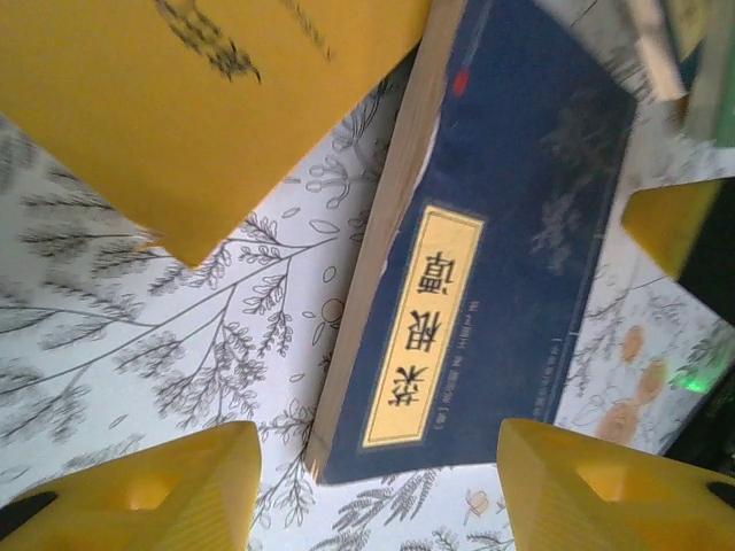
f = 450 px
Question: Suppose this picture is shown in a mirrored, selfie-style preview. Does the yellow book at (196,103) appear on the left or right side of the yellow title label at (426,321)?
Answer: Right

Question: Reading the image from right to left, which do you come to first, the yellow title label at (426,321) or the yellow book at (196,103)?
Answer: The yellow title label

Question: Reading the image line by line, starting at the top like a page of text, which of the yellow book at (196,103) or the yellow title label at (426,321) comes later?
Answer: The yellow title label

